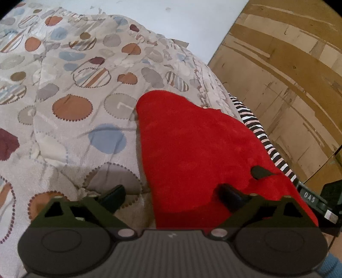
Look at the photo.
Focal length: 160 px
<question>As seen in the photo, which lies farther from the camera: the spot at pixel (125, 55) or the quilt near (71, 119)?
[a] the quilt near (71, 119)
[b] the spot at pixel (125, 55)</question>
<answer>[b]</answer>
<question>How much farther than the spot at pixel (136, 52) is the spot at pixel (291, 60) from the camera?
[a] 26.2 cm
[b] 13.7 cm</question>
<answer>[a]</answer>
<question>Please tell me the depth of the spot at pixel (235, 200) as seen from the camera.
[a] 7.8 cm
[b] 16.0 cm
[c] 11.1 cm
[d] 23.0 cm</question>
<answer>[c]</answer>
